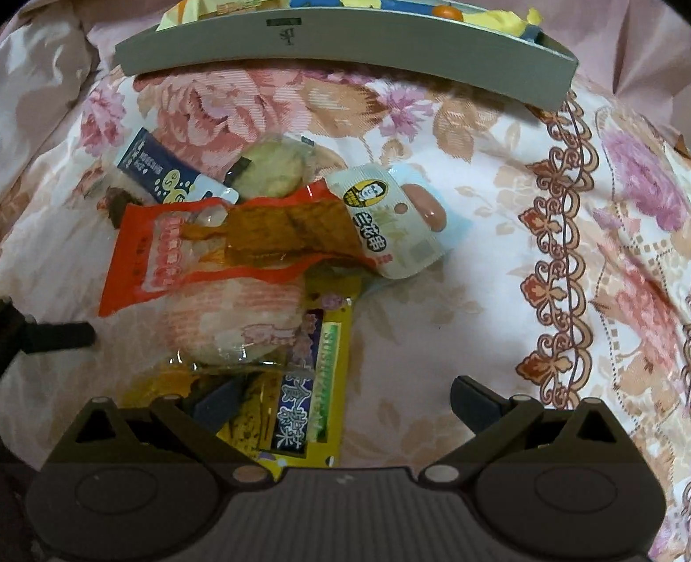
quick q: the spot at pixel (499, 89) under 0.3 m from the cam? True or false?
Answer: True
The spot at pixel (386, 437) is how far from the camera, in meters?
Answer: 0.136 m from the camera.
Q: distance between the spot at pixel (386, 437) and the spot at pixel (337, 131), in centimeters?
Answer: 18.3 cm
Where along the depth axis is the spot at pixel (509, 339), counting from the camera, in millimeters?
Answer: Close to 157 mm.
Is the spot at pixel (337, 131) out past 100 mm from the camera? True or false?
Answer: True
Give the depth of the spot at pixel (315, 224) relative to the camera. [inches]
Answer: Looks like 6.3 in.
